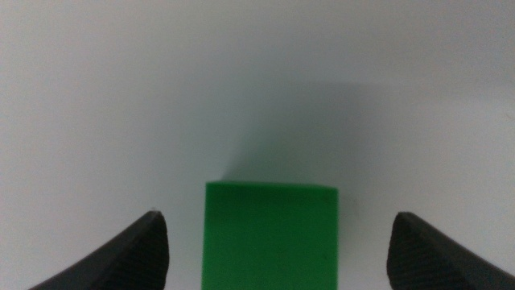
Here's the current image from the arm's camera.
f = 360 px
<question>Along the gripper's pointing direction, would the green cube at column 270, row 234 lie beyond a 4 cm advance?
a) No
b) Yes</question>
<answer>a)</answer>
